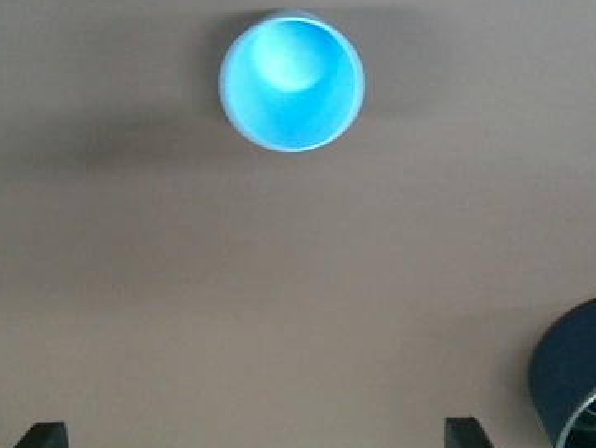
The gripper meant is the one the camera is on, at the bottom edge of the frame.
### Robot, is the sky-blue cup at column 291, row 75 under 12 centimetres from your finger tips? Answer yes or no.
no

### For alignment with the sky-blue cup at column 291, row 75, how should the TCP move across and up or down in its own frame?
right by 0.7 centimetres, up by 10.8 centimetres

